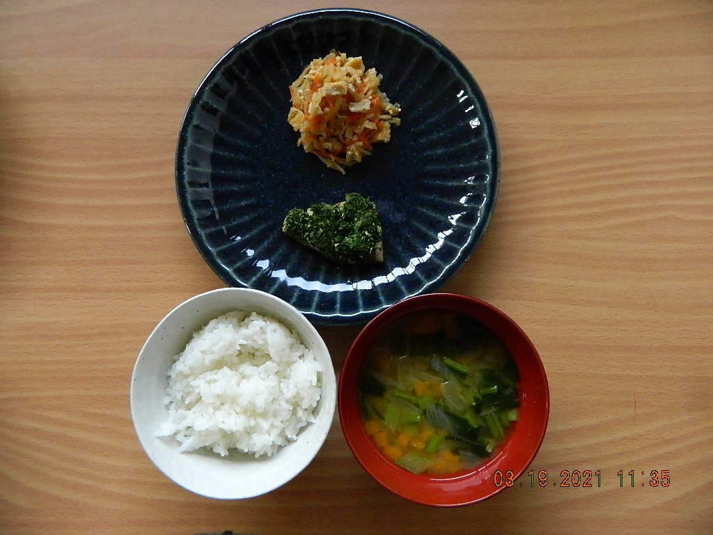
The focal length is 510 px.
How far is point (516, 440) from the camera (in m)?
0.288
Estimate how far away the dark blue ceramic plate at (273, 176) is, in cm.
36.0
